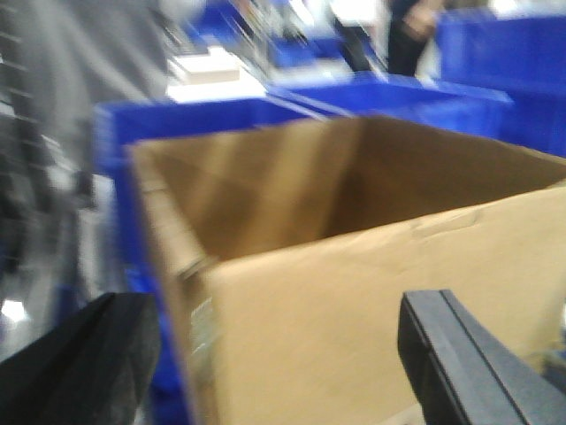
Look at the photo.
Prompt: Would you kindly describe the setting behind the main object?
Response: The background is a blurry indoor-looking area with blue containers and shiny grey material.

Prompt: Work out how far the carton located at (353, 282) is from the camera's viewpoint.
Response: Depth: 24.1 cm.

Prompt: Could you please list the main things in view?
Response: Cardboard box, blue containers, shiny grey material, dark gripper fingers

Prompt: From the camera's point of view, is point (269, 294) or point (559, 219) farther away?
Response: Point (559, 219), I'd say.

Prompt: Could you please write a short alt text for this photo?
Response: An open cardboard box seen between two dark gripper fingers, with a blurry background.

